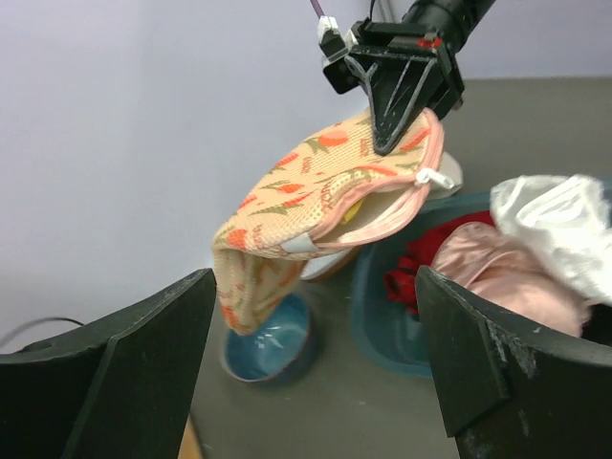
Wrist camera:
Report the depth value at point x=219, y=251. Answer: ~277 mm.
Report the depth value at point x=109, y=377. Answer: ~74 mm.
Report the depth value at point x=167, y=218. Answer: ~703 mm.
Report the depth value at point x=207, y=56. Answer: ~673 mm.
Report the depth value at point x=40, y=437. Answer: ~60 mm.
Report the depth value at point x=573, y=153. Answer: ~572 mm.
